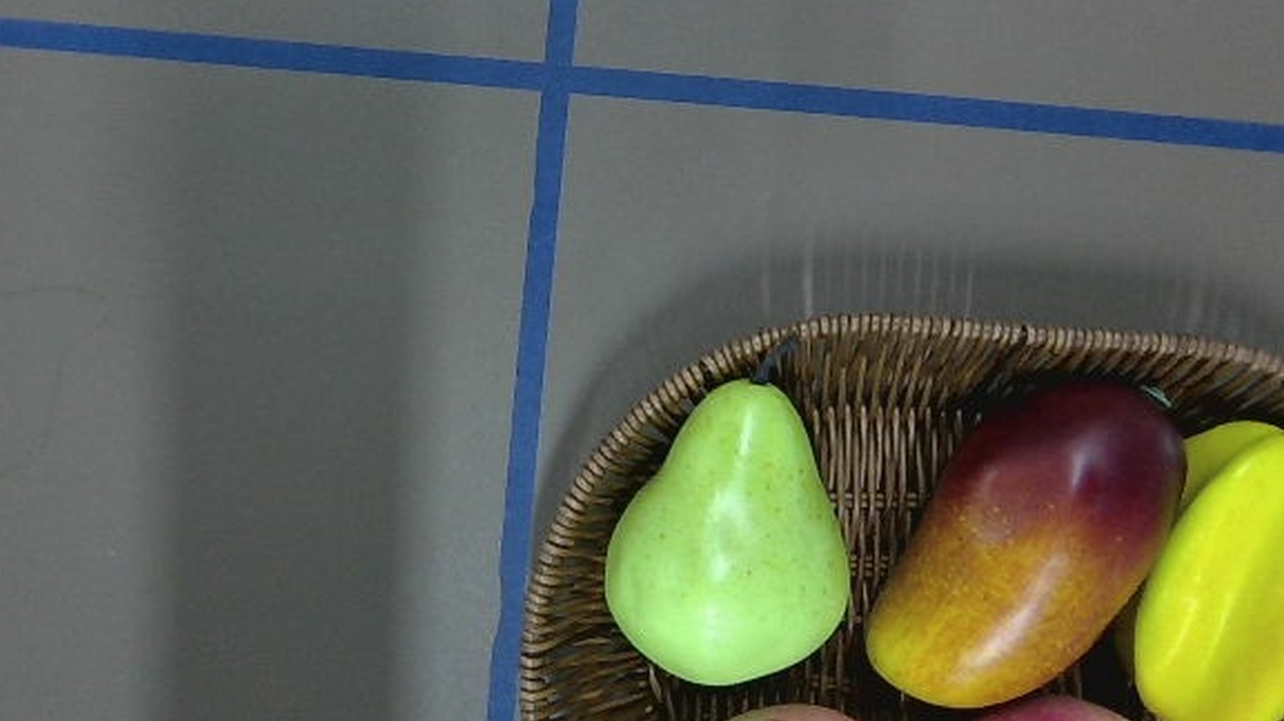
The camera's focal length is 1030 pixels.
Considering the location of the green pear @ column 724, row 568, what displacement along the camera's left/right, up/down and forward/back would the wicker basket @ column 889, row 390 need to reach it?
A) 6.5 cm to the left / 4.5 cm down / 5.5 cm back
B) 6.5 cm to the right / 4.5 cm down / 5.5 cm back
C) 6.5 cm to the right / 4.5 cm up / 5.5 cm back
D) 6.5 cm to the left / 4.5 cm up / 5.5 cm back
A) 6.5 cm to the left / 4.5 cm down / 5.5 cm back
Looking at the gripper camera image, is the green pear narrower than 4.8 cm?
A) No
B) Yes
A) No
